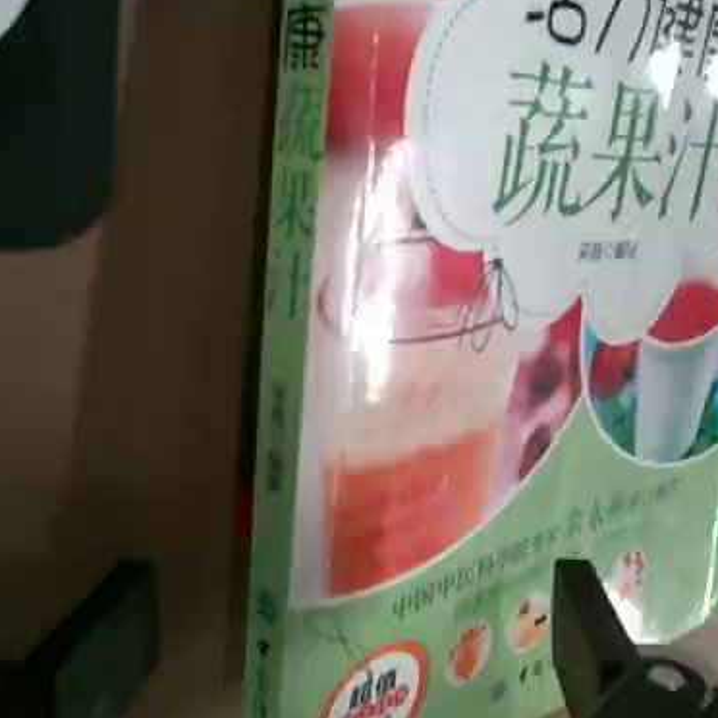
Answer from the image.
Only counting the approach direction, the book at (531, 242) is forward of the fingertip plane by 0.3in.
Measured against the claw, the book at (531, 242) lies right.
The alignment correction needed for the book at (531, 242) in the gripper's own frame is 1.4in right and 2.7in up.
